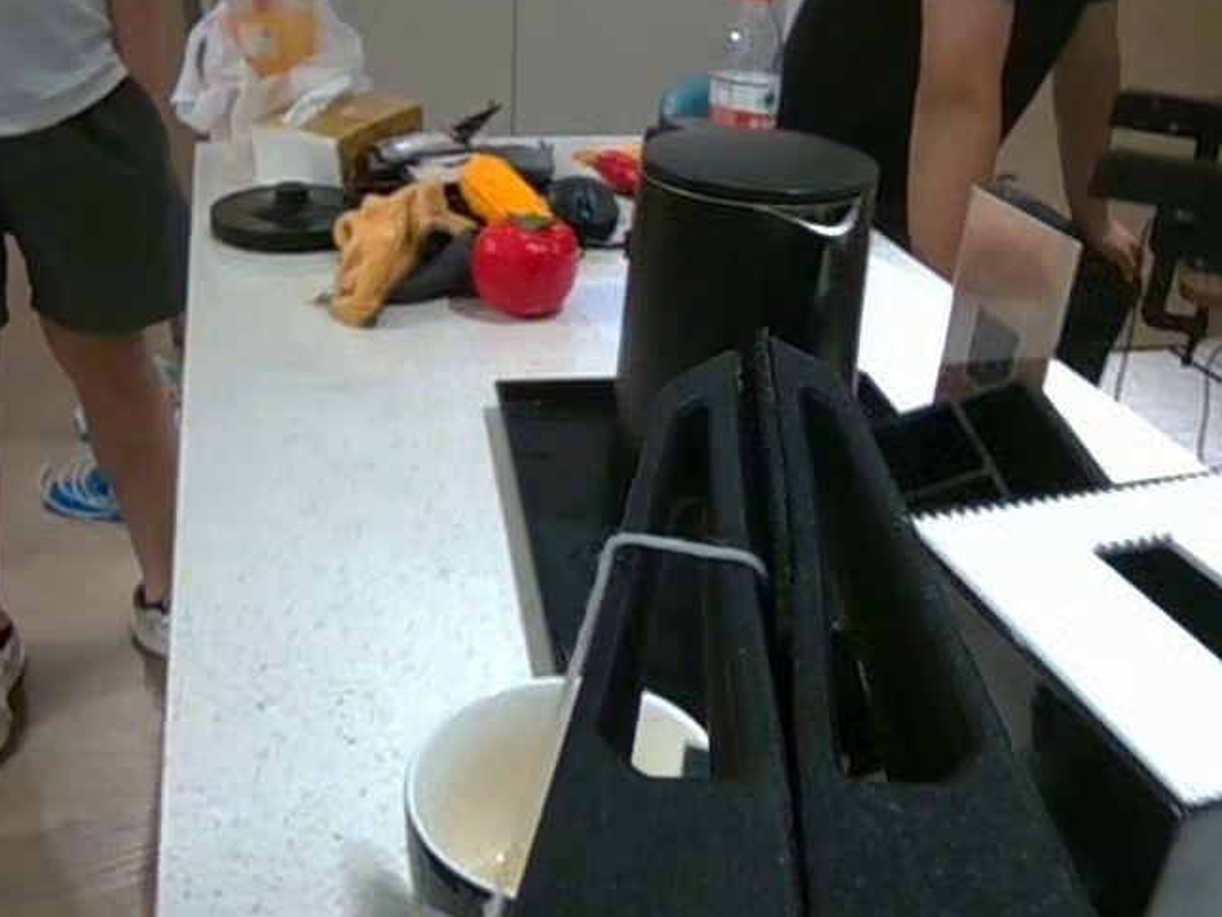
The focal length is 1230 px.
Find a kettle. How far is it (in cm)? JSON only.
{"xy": [752, 226], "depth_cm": 55.2}
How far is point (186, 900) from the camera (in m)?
0.41
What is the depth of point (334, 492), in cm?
65.8
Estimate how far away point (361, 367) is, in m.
0.80
